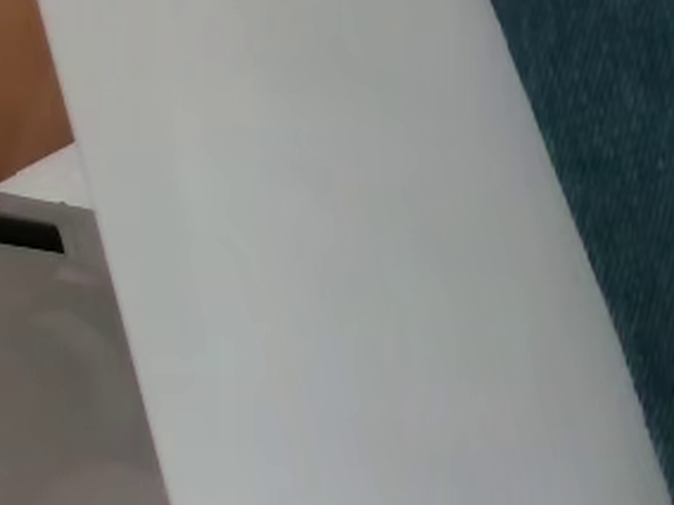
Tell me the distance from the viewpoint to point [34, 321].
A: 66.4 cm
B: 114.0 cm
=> A
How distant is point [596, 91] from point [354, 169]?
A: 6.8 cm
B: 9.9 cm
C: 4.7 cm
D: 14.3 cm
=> C
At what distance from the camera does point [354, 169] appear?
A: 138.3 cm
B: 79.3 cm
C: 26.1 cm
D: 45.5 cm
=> C
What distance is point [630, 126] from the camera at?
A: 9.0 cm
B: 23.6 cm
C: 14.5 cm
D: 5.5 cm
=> B
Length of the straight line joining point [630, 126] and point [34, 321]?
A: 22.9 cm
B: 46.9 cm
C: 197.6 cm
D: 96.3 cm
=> B
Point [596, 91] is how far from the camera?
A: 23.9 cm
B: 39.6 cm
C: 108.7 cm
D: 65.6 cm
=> A
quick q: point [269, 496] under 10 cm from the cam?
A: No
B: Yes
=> A
